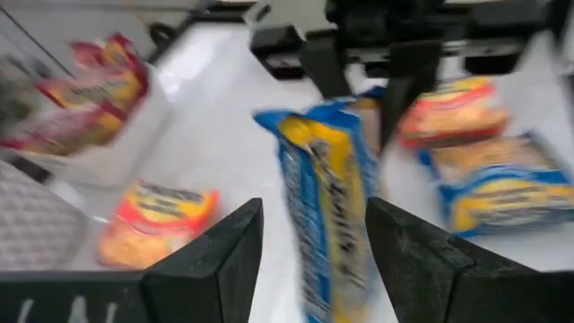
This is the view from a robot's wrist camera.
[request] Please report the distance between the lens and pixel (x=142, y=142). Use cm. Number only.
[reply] 44.8
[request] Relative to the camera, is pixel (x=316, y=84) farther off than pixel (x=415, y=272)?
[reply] Yes
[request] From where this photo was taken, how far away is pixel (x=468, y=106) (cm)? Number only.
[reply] 36.5
